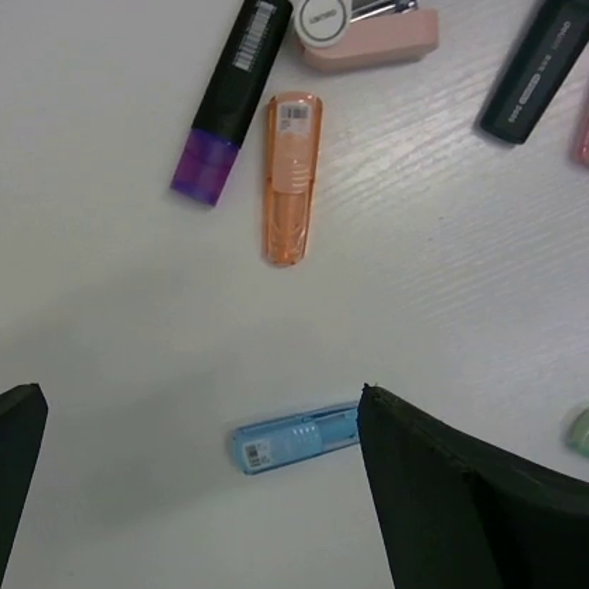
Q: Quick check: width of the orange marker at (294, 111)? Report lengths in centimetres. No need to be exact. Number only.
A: 2
